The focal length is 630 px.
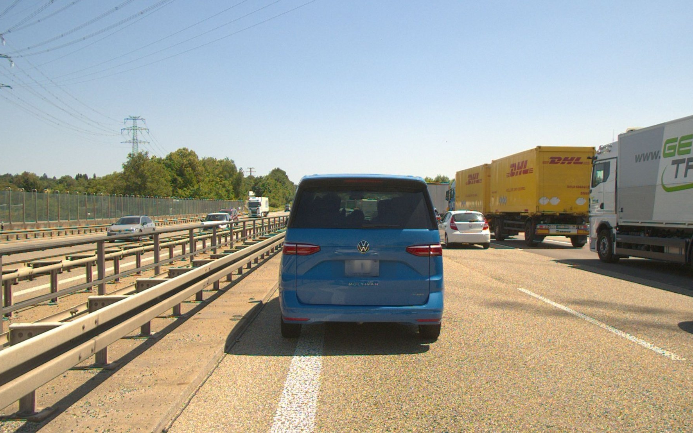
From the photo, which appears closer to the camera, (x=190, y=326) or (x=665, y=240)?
(x=190, y=326)

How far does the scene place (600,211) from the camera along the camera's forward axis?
1953 cm

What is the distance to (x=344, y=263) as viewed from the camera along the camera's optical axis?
6678mm

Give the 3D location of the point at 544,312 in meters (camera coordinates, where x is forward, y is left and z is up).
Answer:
(9.41, -2.96, -1.37)

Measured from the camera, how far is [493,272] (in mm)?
15422

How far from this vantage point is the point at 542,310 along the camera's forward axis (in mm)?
9516

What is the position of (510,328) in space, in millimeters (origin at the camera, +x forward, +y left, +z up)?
(8148, -2119, -1377)

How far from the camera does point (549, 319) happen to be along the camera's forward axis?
28.9 ft

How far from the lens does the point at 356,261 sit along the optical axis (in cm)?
682

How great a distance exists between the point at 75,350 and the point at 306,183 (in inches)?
126

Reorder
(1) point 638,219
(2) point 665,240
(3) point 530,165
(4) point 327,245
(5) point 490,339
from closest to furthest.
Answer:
(4) point 327,245
(5) point 490,339
(2) point 665,240
(1) point 638,219
(3) point 530,165

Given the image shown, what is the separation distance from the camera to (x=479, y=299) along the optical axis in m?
10.7

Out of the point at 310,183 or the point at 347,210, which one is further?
the point at 347,210

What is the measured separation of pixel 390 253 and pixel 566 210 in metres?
21.3

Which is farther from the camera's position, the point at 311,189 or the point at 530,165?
the point at 530,165

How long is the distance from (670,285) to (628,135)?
19.6 ft

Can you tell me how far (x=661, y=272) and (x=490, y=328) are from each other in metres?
9.42

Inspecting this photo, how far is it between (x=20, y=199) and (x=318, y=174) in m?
47.0

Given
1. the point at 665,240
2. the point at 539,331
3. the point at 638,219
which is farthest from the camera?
the point at 638,219

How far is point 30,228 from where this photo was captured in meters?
48.5

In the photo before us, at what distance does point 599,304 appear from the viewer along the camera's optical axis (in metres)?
10.3

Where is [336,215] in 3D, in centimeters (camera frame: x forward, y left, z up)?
(717, 12, 1)

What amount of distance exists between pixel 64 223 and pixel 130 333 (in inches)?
2136
